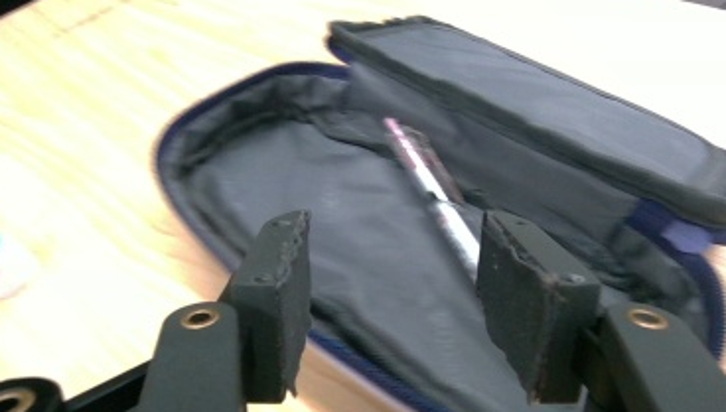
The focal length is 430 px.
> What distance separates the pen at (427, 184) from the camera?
Looks like 197 mm.
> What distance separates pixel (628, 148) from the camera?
Looks like 168 mm.
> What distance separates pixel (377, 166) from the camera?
Looks like 223 mm.
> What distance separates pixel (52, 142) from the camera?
Looks like 266 mm.
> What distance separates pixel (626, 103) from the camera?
Looks like 215 mm.
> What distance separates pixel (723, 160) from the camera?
Looks like 184 mm.
